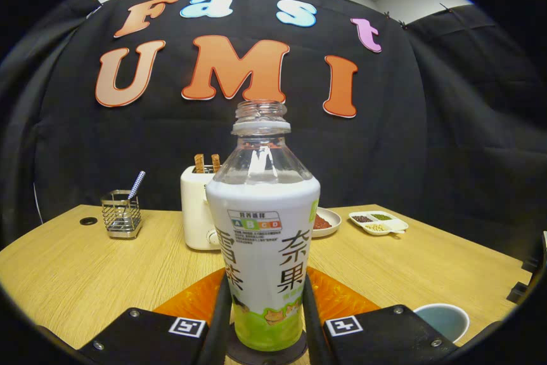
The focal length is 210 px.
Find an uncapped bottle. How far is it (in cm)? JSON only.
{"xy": [265, 249], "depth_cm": 8.8}
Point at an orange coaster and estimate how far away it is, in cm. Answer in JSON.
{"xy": [340, 297], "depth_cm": 9.2}
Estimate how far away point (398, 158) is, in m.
0.808
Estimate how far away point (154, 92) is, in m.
0.525
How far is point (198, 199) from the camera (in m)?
0.310
